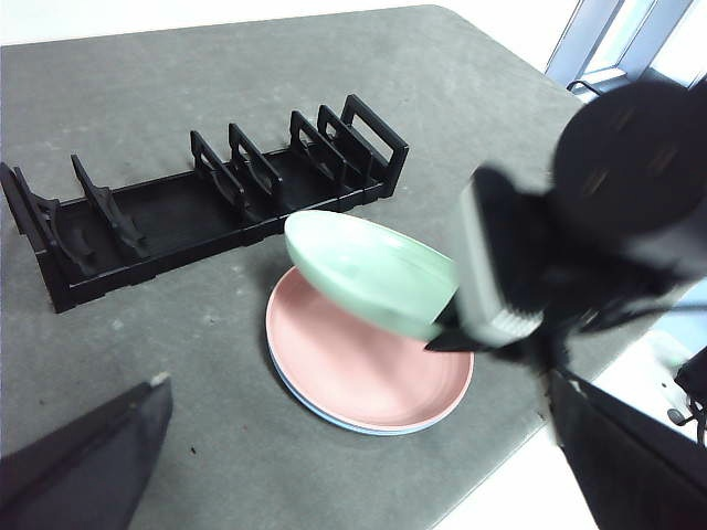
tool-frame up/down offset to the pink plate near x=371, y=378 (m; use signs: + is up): -0.19
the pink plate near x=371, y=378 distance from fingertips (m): 0.35
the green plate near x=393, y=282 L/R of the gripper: right
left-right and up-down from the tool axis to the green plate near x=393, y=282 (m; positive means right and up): 0.03, -0.09
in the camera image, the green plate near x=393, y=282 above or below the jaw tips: above
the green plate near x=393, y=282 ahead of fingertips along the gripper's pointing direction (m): 0.30
